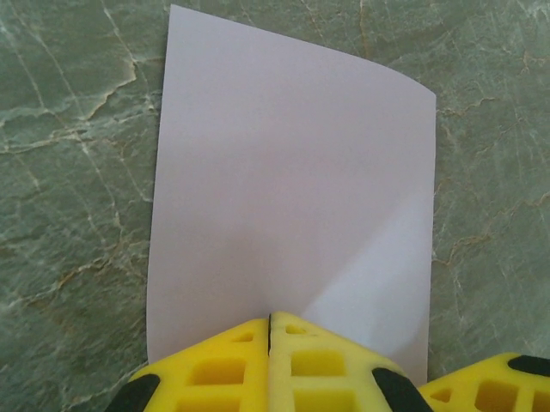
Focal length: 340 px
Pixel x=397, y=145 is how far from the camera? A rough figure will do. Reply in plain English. Pixel x=397, y=145 has a depth from the camera of 122 mm.
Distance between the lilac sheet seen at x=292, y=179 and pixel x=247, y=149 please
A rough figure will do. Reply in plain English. A straight line from the lilac sheet seen at x=292, y=179 to pixel x=247, y=149 would be 17 mm long.
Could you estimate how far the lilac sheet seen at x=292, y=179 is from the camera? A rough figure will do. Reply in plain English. The lilac sheet seen at x=292, y=179 is at a depth of 101 mm.
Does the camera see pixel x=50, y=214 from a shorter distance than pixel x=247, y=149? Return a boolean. True
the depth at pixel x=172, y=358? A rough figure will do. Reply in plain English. The range from the camera to pixel x=172, y=358 is 68 mm.
